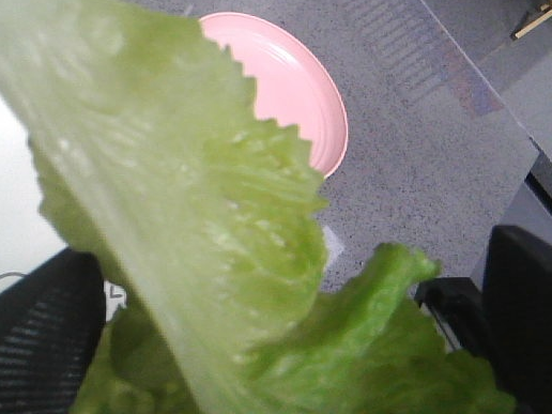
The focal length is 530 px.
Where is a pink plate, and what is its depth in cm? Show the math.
Position in the image: (297, 93)
Edge pixels: (213, 14), (346, 147)
Size in the image = √((346 - 213)² + (147 - 14)²) = 188 px
Actual size ≈ 19.3 cm
Distance from the camera = focal length × actual size / size in the image = 530 × 19.3 / 188 = 54.4 cm
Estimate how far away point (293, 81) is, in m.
0.58
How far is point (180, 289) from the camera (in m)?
0.09
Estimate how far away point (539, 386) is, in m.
0.10
